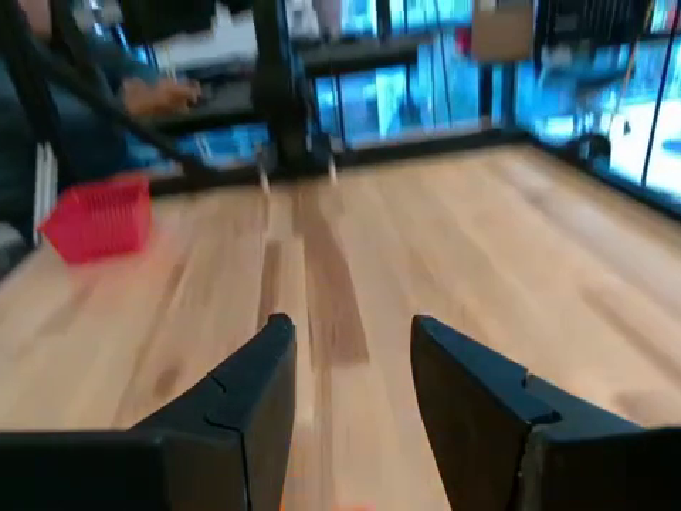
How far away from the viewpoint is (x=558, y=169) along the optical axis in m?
0.63

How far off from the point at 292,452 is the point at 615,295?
277 mm

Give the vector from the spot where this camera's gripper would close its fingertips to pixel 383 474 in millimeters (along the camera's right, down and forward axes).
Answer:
(19, 102, 144)

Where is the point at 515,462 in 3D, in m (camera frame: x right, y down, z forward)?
(0.023, 0.028, 0.063)

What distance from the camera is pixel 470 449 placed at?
0.07 m

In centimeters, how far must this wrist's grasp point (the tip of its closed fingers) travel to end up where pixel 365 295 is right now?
30.5

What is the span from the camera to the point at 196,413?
0.06 metres

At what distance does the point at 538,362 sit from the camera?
1.038 ft

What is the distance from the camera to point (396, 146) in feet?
2.49

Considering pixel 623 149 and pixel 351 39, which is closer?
pixel 351 39

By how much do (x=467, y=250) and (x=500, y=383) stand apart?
0.41m

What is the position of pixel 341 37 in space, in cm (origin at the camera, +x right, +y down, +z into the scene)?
(0.0, -56.2, 118.3)

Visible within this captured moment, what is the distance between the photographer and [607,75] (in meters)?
3.32

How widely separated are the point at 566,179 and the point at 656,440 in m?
0.62

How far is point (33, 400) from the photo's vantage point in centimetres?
33.2

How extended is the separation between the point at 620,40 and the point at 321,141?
204.1cm

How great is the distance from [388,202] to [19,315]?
0.44 metres

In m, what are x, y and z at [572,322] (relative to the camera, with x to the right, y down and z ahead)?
(0.172, 0.050, 0.350)

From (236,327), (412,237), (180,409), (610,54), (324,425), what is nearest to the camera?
(180,409)

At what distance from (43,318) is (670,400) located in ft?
1.68

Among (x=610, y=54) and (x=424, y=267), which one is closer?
(x=424, y=267)

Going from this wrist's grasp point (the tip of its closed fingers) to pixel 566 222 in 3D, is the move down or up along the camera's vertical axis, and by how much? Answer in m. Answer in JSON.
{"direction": "up", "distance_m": 0.053}

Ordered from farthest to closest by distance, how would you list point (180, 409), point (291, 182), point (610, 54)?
point (610, 54) > point (291, 182) > point (180, 409)

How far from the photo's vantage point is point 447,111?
3.29m

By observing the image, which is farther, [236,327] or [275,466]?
[236,327]

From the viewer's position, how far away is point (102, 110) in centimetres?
66.5

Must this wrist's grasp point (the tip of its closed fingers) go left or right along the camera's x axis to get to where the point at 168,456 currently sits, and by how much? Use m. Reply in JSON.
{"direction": "left", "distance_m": 0.018}
